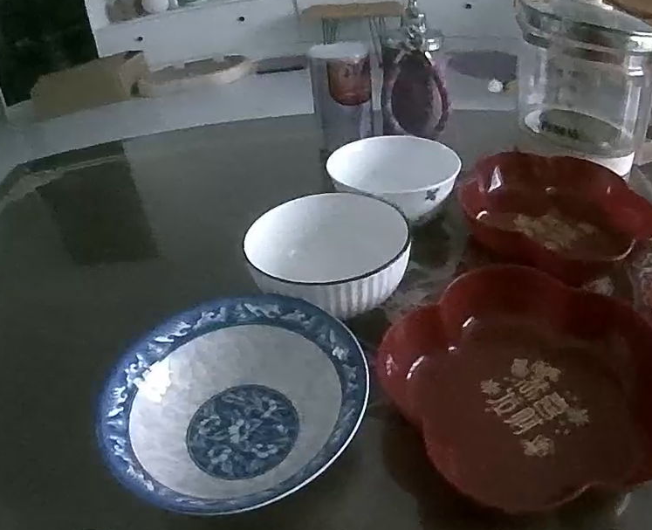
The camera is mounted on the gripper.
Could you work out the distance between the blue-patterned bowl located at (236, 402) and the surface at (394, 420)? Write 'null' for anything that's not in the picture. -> about 9.8cm
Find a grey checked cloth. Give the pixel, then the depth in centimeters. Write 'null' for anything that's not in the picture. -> null
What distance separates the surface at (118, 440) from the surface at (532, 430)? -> about 23.6cm
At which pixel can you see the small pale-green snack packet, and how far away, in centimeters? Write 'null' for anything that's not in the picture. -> null
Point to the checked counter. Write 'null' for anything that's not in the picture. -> null
